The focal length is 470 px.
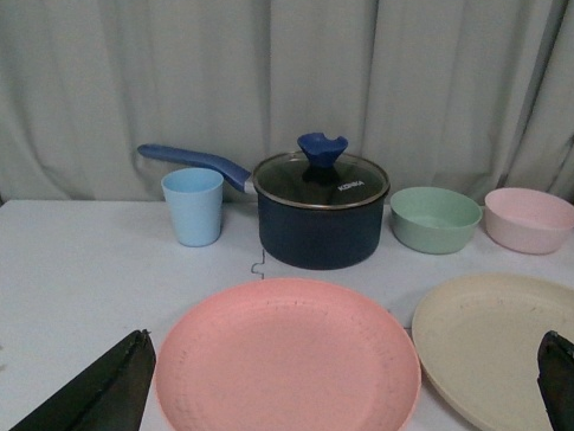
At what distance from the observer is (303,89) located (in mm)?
603

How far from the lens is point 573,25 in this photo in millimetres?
566

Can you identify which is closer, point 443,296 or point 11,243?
point 443,296

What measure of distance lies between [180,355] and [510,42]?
1.726ft

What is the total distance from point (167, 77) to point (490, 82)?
0.41m

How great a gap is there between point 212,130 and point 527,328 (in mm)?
444

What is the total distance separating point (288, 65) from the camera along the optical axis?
58.4 cm

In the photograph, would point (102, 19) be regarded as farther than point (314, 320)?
Yes

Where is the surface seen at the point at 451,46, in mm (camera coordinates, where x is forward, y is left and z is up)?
(570, -197, 202)

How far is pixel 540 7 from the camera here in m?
0.55

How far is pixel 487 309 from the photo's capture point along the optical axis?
19.38 inches

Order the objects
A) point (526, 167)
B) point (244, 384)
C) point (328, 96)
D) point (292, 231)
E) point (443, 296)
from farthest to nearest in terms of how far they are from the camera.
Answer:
point (526, 167) > point (328, 96) > point (292, 231) > point (443, 296) > point (244, 384)

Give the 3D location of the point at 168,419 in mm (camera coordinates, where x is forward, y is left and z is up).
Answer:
(352, 90, -155)

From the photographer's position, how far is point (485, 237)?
0.64 metres

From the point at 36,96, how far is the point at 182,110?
0.628ft

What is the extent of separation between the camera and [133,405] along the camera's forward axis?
8.9 cm

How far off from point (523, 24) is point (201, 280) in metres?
0.49

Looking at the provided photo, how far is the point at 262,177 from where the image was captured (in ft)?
1.90

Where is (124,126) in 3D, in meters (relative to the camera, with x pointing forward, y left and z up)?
(0.630, 0.214, 0.117)

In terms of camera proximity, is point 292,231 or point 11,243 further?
point 11,243

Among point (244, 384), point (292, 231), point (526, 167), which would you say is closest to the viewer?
point (244, 384)

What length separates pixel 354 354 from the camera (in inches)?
17.64

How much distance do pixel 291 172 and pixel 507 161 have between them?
1.063ft
